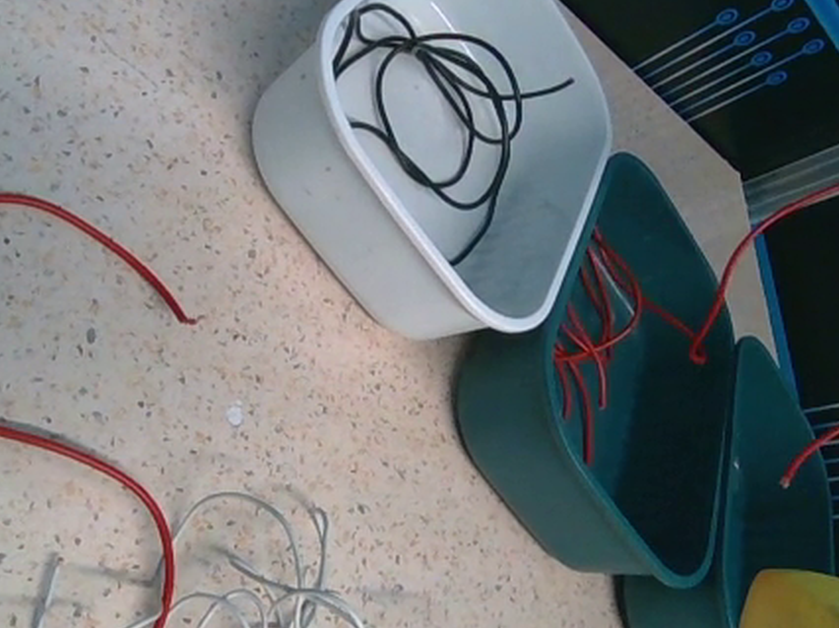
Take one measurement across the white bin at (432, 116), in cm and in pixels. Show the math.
Actual span ≈ 16.3 cm
Edge pixels: (339, 3), (562, 274)
Apparent span = √((562 − 339)² + (274 − 3)²) = 351 px
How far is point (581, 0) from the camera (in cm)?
64.4
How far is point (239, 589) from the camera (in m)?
0.274
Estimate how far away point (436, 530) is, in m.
0.356
